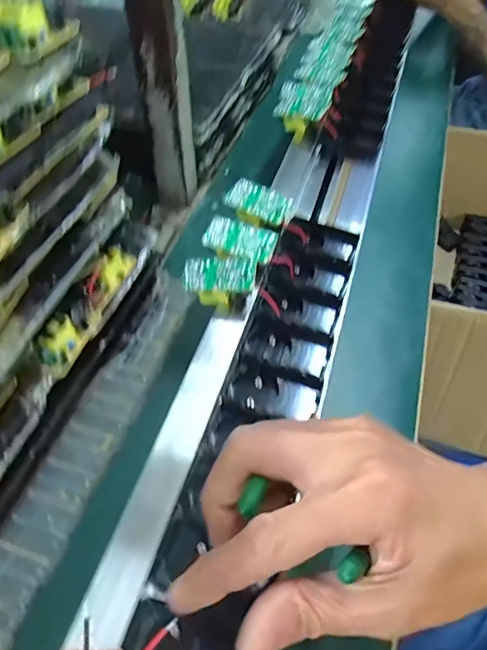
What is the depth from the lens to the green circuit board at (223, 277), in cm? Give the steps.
Edge pixels: (182, 274), (255, 275)
Physical span across the view: about 6.4 cm
Apparent span = sqrt((255 - 182)^2 + (275 - 274)^2) = 73 px
Focal length: about 470 px
Distance from the camera = focal length * physical span / apparent span = 470 * 6.4 / 73 = 41.2 cm
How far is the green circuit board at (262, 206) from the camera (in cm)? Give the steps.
Edge pixels: (228, 190), (290, 216)
Physical span across the view: about 6.7 cm
Apparent span = sqrt((290 - 228)^2 + (216 - 190)^2) = 67 px
Distance from the camera = focal length * physical span / apparent span = 470 * 6.7 / 67 = 47.0 cm
